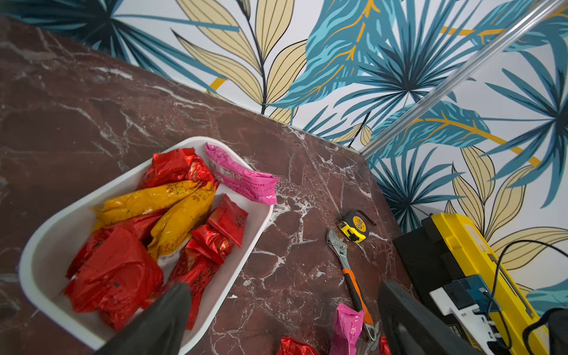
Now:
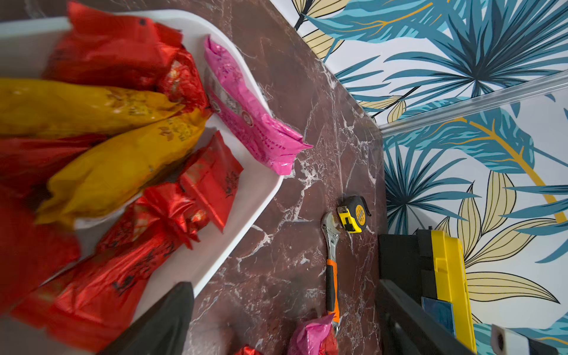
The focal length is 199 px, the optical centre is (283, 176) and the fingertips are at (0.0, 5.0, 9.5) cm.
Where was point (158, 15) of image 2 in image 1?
[180, 144]
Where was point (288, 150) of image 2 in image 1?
[267, 185]
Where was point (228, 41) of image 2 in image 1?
[217, 141]
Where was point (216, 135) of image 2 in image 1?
[224, 196]
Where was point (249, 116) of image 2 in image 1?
[238, 174]
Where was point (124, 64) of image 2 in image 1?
[171, 171]
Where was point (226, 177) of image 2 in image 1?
[235, 218]
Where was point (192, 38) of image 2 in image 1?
[199, 148]
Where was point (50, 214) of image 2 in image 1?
[152, 248]
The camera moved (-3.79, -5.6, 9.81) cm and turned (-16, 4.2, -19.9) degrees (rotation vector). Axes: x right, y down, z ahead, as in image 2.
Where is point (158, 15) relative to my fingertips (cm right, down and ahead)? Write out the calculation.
In image 1: (180, 144)
Lens distortion: small, but non-square pixels can throw off triangulation
Depth by eye ≈ 14.1 cm
Right of the camera ≈ -8.9 cm
Down from the camera ≈ -10.7 cm
From the fingertips = (right, down, depth) - fingertips = (-8.9, -10.7, 14.1) - (0.0, 5.0, 9.5) = (-8.9, -15.7, 4.6) cm
Between the fingers? no
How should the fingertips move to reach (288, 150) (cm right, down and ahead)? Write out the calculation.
In image 1: (267, 185)
Lens distortion: small
With the camera's turn undone = (267, 185) rotated by (16, -4.2, 19.9) degrees = (259, 121)
Disparity in x = 259 - 288 = -29 px
Pixels from centre = 259 - 283 = -24 px
Depth = (focal length × move right - pixels from centre × move ahead) / disparity = (199 × (-3.79) - (-24) × 9.81) / (-29) = (-754.21 - (-235.44)) / (-29) = -518.77 / (-29) = 17.9 cm
Right of the camera = (x - centre x) × depth / focal length = (288 - 283) × 17.9 / 199 = 0.4 cm
Down from the camera = (y - centre y) × depth / focal length = (150 - 176) × 17.9 / 199 = -2.3 cm
From the fingertips = (right, down, depth) - fingertips = (0.4, -2.3, 17.9) - (0.0, 5.0, 9.5) = (0.4, -7.3, 8.4) cm
Between the fingers? no
